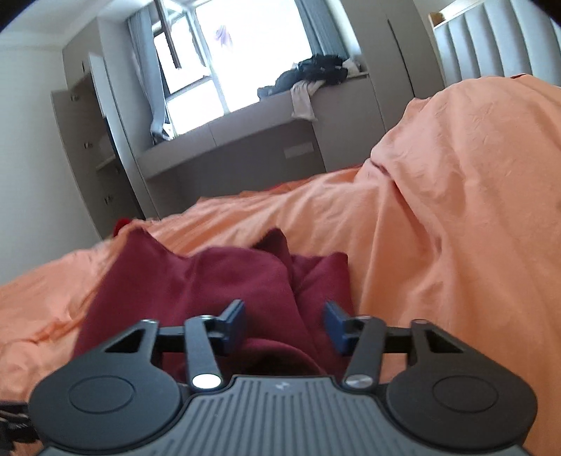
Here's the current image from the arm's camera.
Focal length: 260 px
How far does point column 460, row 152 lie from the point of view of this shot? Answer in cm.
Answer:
approximately 26.7 cm
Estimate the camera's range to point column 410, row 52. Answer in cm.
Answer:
approximately 123.8 cm
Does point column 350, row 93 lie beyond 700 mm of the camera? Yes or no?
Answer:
yes
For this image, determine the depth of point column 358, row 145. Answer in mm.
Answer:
approximately 1586 mm
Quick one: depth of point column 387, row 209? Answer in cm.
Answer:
approximately 23.9 cm
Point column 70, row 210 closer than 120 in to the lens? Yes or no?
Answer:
yes
